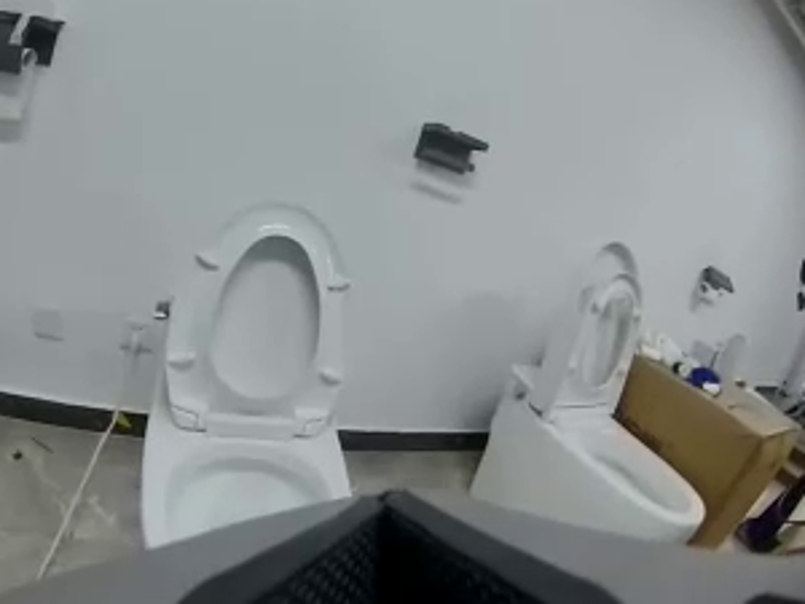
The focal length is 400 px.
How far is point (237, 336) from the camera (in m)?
0.77
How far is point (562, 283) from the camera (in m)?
1.40
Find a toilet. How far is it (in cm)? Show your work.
Pixel: (240, 428)
Edge pixels: (163, 376), (342, 374)
Apparent size = √((342 − 163)² + (376 − 374)²) = 179 px
Physical size ≈ 34.4 cm
Distance = focal length × physical size ÷ apparent size = 400 × 34.4 ÷ 179 = 76.9 cm
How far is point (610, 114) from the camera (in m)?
1.21
